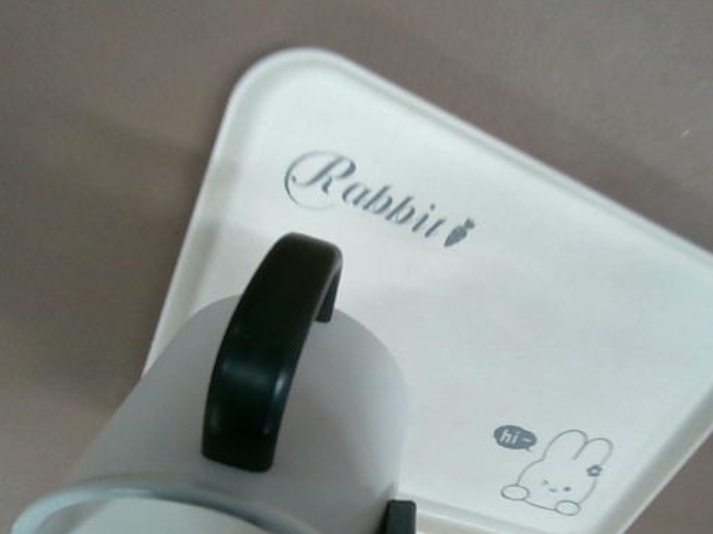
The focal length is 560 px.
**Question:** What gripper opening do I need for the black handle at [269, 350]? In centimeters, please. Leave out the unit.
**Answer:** 1.6

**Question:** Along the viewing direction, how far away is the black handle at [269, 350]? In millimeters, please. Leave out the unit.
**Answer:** 112

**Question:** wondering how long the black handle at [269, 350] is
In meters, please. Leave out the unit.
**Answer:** 0.057

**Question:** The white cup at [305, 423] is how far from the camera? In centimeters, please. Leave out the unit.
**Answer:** 13.2

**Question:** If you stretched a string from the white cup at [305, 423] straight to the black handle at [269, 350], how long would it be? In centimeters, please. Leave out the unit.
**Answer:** 2.7

